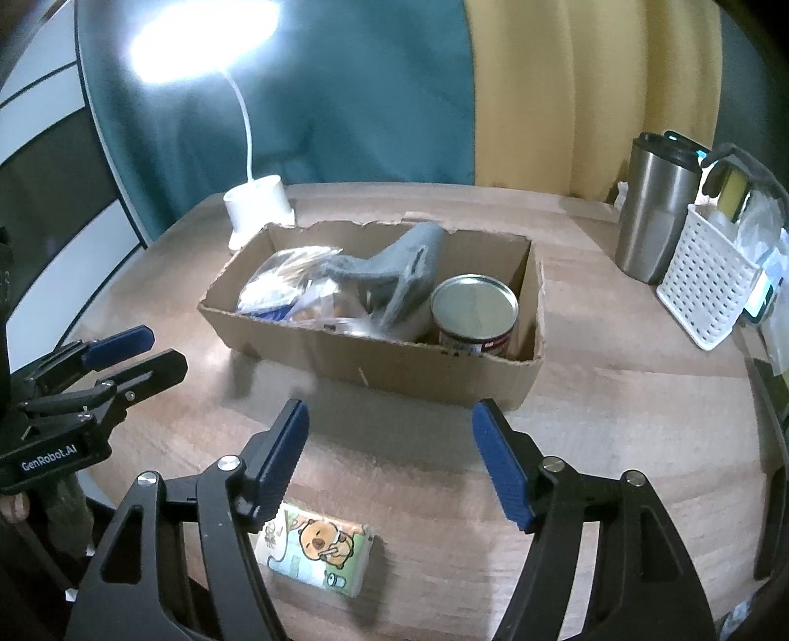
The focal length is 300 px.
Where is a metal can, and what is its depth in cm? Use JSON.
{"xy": [476, 313], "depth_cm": 17.6}
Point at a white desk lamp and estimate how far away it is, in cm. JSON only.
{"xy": [259, 210], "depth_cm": 38.5}
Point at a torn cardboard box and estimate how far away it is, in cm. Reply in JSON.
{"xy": [395, 365], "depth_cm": 18.3}
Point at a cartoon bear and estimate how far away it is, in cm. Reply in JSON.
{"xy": [321, 555], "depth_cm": 12.5}
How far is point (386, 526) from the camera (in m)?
0.15
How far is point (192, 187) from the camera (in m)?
0.56
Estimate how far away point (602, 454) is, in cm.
16.0
